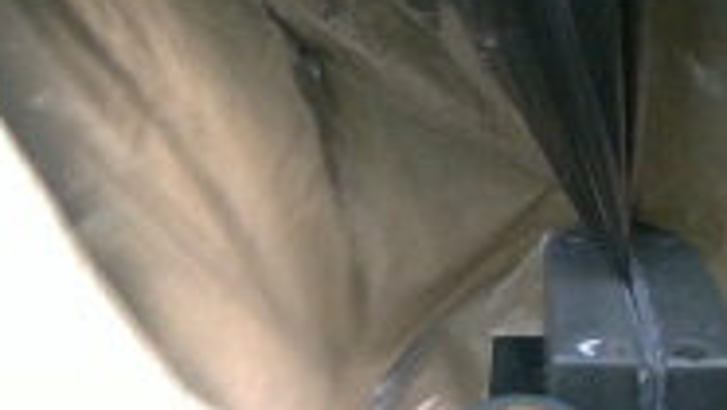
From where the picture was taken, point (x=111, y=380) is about 11 inches away.
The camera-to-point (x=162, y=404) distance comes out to 10 inches.
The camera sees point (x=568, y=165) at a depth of 4 inches.
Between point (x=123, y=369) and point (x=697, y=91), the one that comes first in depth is point (x=697, y=91).
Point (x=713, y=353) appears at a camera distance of 3 inches.
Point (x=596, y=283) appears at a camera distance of 4 inches.
